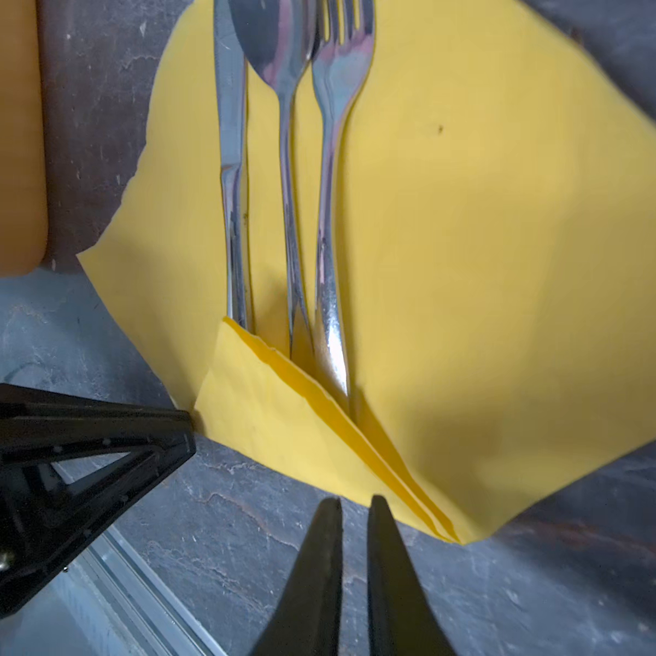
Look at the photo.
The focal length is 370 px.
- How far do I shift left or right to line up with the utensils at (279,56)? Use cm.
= left by 2.3
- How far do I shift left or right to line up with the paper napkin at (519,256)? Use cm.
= right by 4.3
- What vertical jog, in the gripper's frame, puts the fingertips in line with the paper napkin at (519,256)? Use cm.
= up by 5.8
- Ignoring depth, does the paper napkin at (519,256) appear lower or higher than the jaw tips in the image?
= Higher
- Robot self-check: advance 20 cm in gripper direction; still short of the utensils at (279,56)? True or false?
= False
